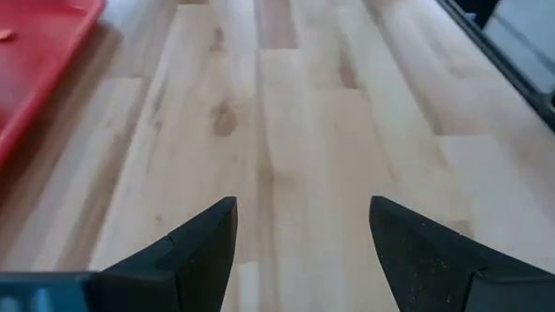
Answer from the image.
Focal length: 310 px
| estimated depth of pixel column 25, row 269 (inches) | 6.2 |
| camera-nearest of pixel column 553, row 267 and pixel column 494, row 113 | pixel column 553, row 267 |
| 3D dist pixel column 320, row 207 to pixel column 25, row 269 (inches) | 6.4 |
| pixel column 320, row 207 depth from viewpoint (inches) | 7.3 |
